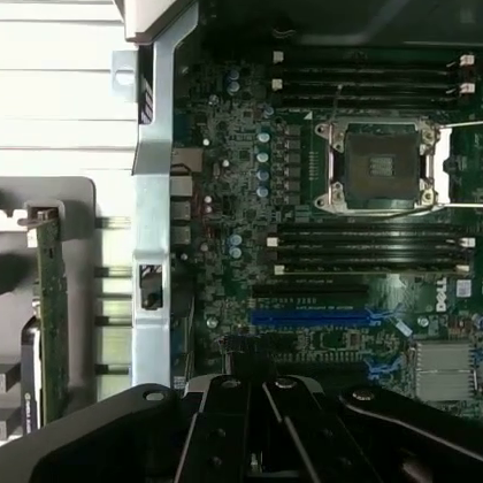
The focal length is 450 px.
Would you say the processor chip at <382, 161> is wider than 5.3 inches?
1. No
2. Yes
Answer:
1
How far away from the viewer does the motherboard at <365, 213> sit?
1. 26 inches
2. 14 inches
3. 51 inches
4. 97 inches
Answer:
2
